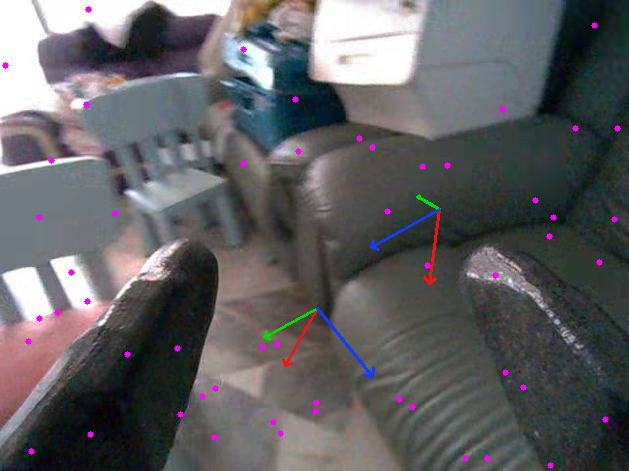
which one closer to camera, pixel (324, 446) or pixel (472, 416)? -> Looks like pixel (472, 416).
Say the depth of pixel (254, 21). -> It's about 124.4 centimeters away.
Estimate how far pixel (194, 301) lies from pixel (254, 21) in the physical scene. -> It comes to 135.6 centimeters.
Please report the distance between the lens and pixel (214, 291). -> 10.2 centimeters or so.
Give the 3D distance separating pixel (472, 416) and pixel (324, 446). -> That's roughly 52.1 centimeters.
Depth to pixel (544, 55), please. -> Looks like 84.0 centimeters.
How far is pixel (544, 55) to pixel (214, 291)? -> My estimate is 97.5 centimeters.
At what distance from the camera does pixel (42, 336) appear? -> Close to 73.5 centimeters.
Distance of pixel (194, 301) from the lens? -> Looks like 8.4 centimeters.
